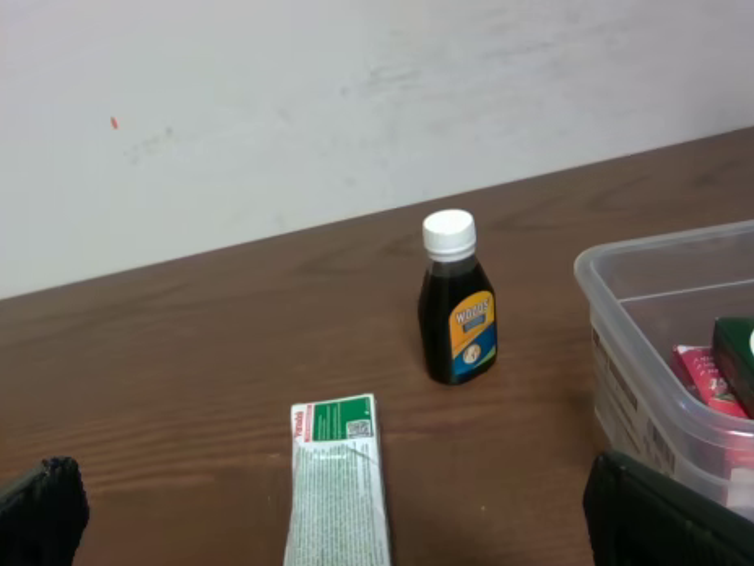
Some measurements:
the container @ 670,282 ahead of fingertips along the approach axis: 7.0 in
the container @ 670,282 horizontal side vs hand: right
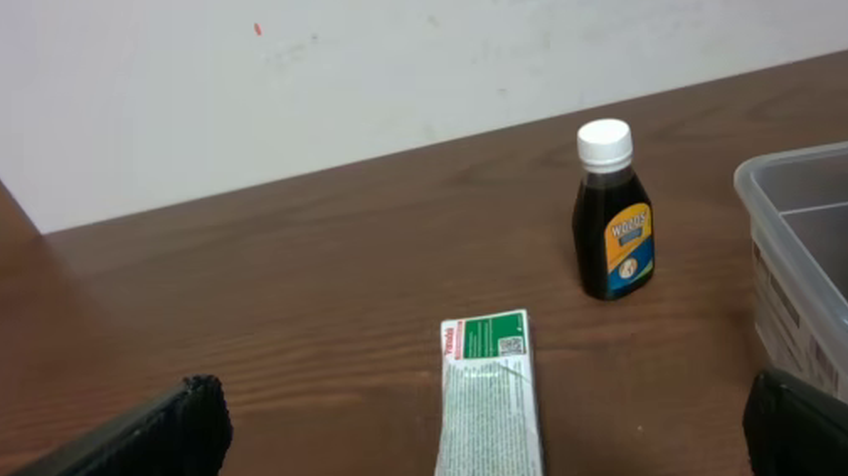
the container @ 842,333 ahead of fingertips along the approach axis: 2.8 in
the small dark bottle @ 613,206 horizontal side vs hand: right
